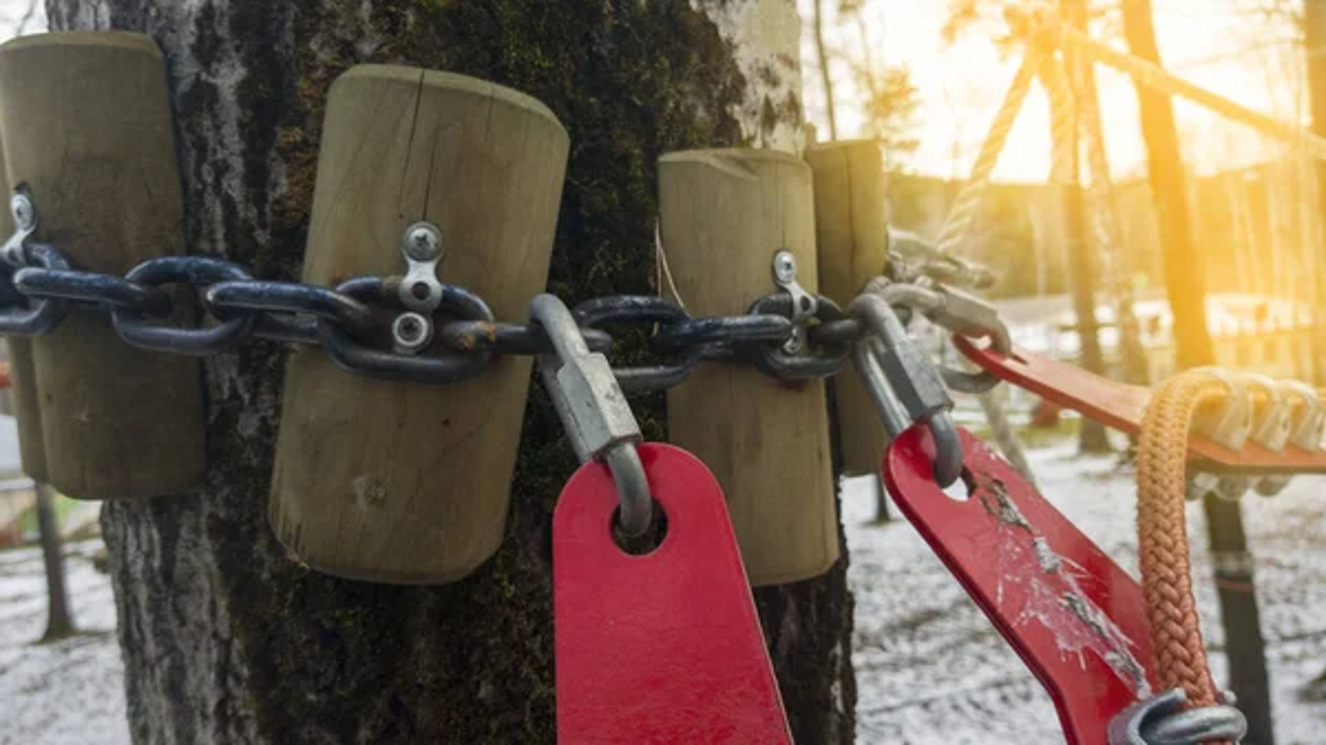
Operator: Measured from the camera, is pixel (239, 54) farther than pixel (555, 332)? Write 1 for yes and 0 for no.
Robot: 1
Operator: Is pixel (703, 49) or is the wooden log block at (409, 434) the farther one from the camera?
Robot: Looking at pixel (703, 49) and the wooden log block at (409, 434), the one further back is pixel (703, 49).
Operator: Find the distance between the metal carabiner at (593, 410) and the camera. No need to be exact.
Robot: The camera sees the metal carabiner at (593, 410) at a depth of 0.40m.
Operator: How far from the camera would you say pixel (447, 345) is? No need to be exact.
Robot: From where the picture was taken, pixel (447, 345) is about 0.42m away.
